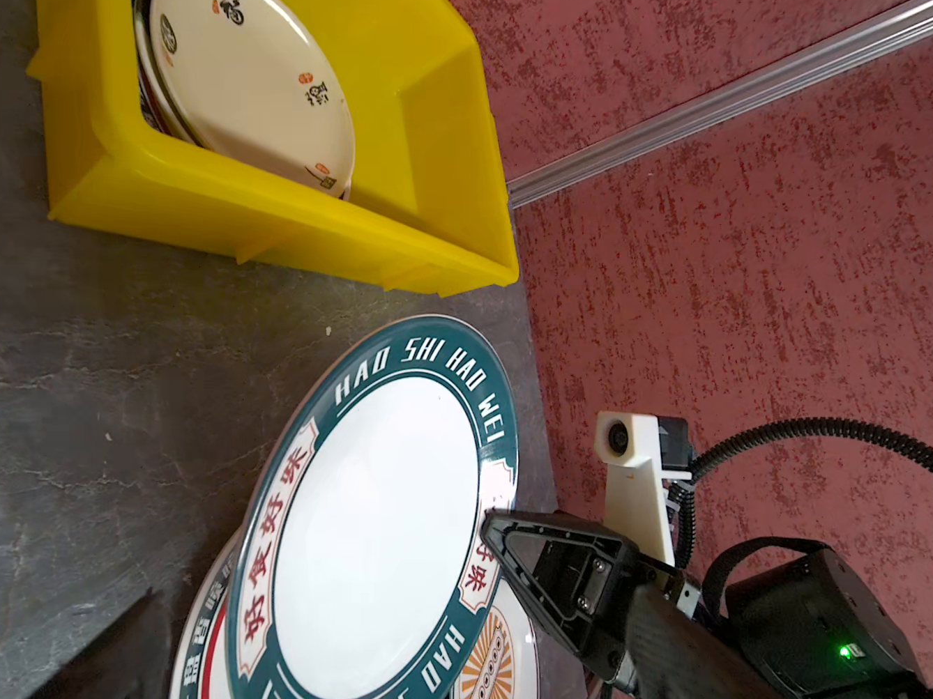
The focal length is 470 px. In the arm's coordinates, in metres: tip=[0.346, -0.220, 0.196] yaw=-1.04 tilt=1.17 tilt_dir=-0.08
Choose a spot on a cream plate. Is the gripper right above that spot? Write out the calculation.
Cream plate: at (494, 695)
Spot straight below the gripper: (45, 584)
Offset right in the image ≈ 0.389 m
Offset up in the image ≈ -0.107 m
Image right, in the arm's axes = (cos(yaw), sin(yaw)) = (cos(-1.04), sin(-1.04)) = (0.506, -0.862)
Image up, in the arm's axes = (-sin(yaw), cos(yaw)) = (0.862, 0.506)
Move = offset right × image right + offset up × image up = 0.389 × (0.506, -0.862) + (-0.107) × (0.862, 0.506) = (0.105, -0.389) m
Goal = tip + move = (0.346, -0.220) + (0.105, -0.389) = (0.451, -0.609) m
Length of the move = √(0.105² + (-0.389)²) = 0.403 m
Lined up (within 0.02 m)? 0.403 ≥ 0.02, so no
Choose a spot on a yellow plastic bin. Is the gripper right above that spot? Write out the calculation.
Yellow plastic bin: at (411, 234)
Spot straight below the gripper: (45, 584)
Offset right in the image ≈ 0.119 m
Offset up in the image ≈ 0.184 m
Image right, in the arm's axes = (cos(yaw), sin(yaw)) = (cos(-1.04), sin(-1.04)) = (0.506, -0.862)
Image up, in the arm's axes = (-sin(yaw), cos(yaw)) = (0.862, 0.506)
Move = offset right × image right + offset up × image up = 0.119 × (0.506, -0.862) + 0.184 × (0.862, 0.506) = (0.219, -0.009) m
Goal = tip + move = (0.346, -0.220) + (0.219, -0.009) = (0.565, -0.229) m
Length of the move = √(0.219² + (-0.009)²) = 0.219 m
Lined up (within 0.02 m)? 0.219 ≥ 0.02, so no
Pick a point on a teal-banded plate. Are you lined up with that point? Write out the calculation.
Teal-banded plate: at (364, 585)
Spot straight below the gripper: (45, 584)
Offset right in the image ≈ 0.088 m
Offset up in the image ≈ -0.002 m
Image right, in the arm's axes = (cos(yaw), sin(yaw)) = (cos(-1.04), sin(-1.04)) = (0.506, -0.862)
Image up, in the arm's axes = (-sin(yaw), cos(yaw)) = (0.862, 0.506)
Move = offset right × image right + offset up × image up = 0.088 × (0.506, -0.862) + (-0.002) × (0.862, 0.506) = (0.043, -0.077) m
Goal = tip + move = (0.346, -0.220) + (0.043, -0.077) = (0.389, -0.297) m
Length of the move = √(0.043² + (-0.077)²) = 0.088 m
Lined up (within 0.02 m)? 0.088 ≥ 0.02, so no
